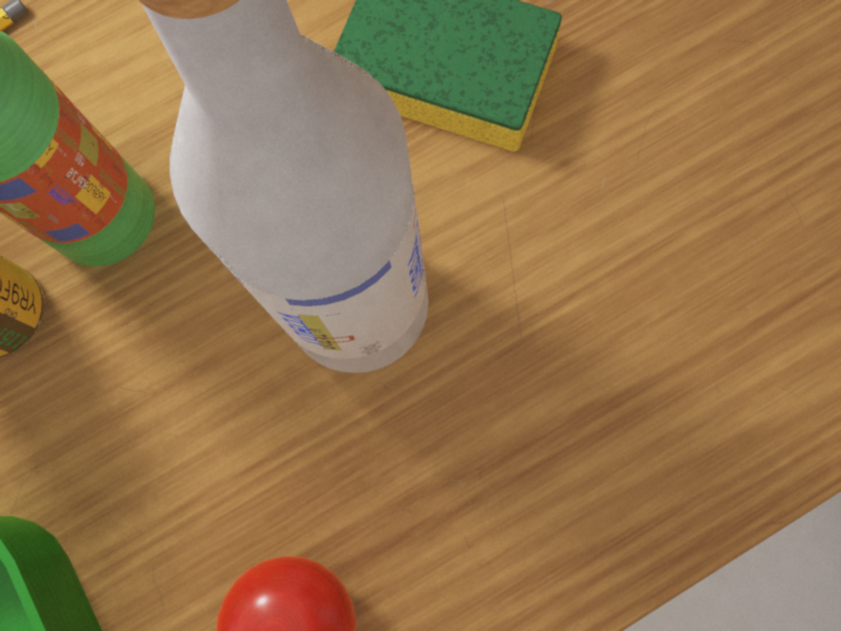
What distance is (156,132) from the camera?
1.565 feet

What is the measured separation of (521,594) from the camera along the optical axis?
41.0 cm

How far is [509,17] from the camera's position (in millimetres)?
448

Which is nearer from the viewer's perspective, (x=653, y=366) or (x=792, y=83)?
(x=653, y=366)

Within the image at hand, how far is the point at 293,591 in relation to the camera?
1.195 feet

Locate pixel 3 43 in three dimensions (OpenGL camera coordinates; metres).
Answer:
(-0.161, 0.105, -0.326)

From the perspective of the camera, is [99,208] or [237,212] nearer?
[237,212]

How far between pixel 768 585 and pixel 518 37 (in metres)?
0.98

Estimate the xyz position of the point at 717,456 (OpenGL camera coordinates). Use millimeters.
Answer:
(148, -70, -421)

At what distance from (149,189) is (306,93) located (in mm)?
279

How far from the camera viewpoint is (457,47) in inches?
17.54

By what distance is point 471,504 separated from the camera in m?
0.42

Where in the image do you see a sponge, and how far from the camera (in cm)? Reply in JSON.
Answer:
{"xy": [457, 61], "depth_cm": 44.4}

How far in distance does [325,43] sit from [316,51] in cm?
27.5

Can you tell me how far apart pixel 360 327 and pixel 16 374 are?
0.22 metres

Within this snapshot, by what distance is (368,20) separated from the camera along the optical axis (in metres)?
0.45

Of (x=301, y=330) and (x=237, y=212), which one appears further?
(x=301, y=330)

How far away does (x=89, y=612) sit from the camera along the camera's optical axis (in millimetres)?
413
